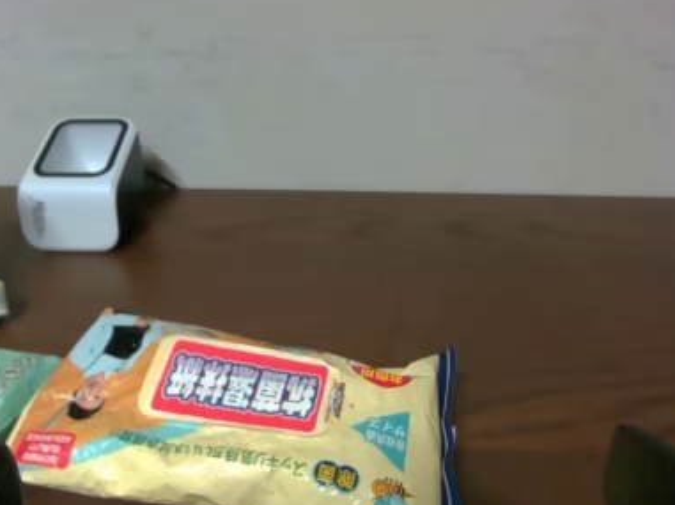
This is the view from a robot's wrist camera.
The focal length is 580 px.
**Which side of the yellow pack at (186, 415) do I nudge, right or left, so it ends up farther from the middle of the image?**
right

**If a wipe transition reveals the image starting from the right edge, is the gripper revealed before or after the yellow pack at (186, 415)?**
before

